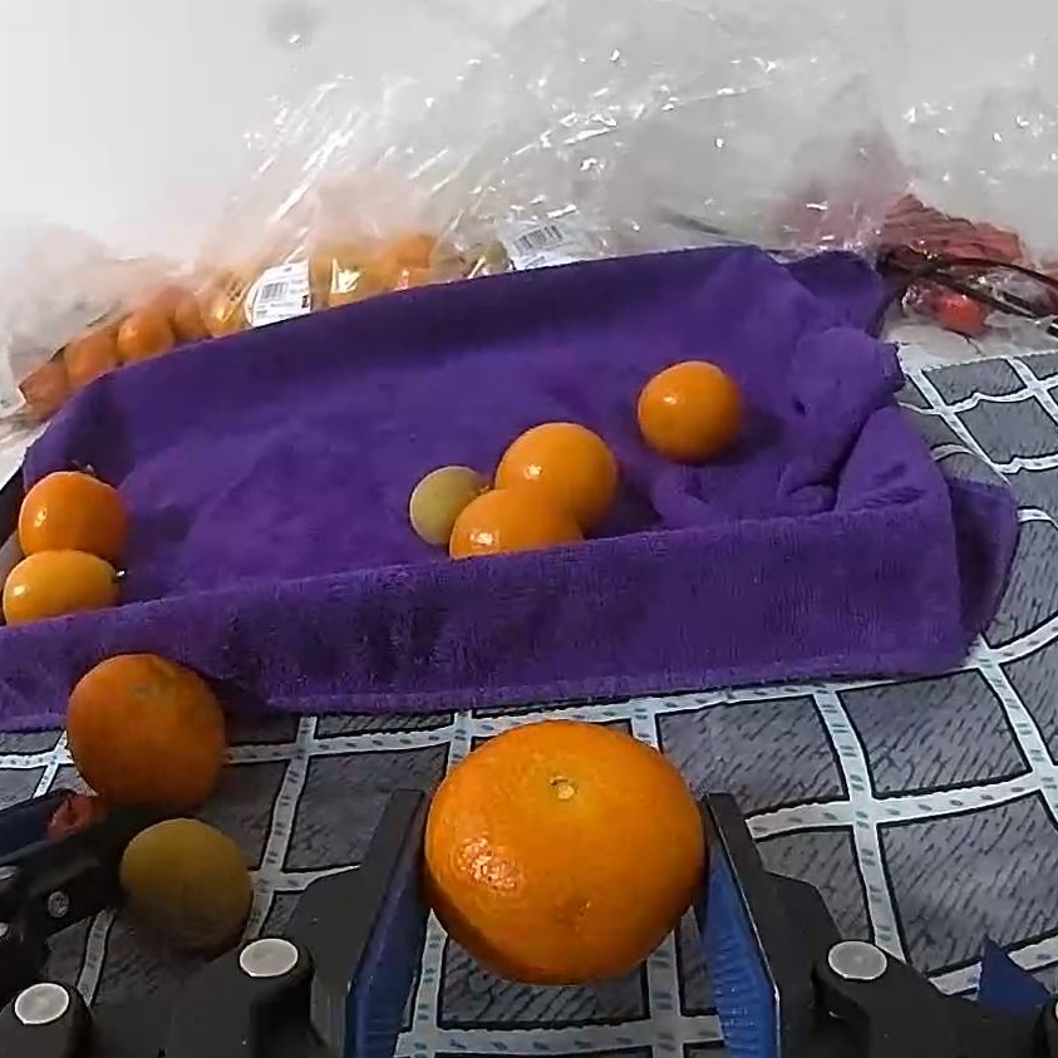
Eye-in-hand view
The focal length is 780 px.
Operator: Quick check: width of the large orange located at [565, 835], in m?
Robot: approximately 0.039 meters
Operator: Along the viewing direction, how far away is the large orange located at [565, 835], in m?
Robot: approximately 0.098 meters
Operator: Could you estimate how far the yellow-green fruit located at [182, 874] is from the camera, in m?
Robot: approximately 0.139 meters
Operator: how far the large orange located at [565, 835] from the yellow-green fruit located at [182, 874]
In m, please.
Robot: approximately 0.091 meters
